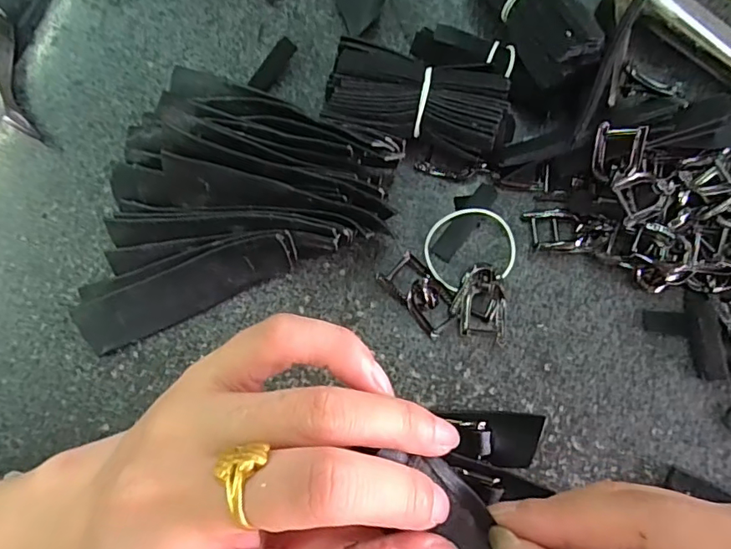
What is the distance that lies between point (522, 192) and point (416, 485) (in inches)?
7.59

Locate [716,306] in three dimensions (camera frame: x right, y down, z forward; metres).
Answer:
(0.180, 0.016, 0.268)

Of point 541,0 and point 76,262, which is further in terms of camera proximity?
point 76,262

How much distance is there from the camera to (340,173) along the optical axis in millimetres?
255

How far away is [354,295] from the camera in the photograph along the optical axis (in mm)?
278

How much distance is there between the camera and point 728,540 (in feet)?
0.45

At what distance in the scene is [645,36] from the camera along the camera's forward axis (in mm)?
293

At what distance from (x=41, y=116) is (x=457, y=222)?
24.2cm

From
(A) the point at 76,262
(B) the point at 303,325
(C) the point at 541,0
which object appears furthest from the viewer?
(A) the point at 76,262

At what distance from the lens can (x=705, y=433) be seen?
0.26 metres

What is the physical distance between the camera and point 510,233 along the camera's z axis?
279 mm

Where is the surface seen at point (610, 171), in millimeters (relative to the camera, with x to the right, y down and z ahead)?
(125, -53, 267)

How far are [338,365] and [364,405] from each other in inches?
0.56

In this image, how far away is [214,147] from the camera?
259 millimetres

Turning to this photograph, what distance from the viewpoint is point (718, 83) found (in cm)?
28.7

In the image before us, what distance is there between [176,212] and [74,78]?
114 mm

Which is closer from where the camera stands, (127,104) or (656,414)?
(656,414)

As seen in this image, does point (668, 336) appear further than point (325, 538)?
Yes

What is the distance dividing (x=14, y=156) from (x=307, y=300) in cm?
18.3

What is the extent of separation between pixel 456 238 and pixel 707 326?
13.3cm

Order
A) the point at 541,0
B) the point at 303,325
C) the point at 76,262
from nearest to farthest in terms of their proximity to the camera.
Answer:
the point at 303,325
the point at 541,0
the point at 76,262

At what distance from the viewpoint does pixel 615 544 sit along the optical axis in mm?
147

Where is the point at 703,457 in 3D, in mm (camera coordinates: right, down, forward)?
(168, 91, 261)
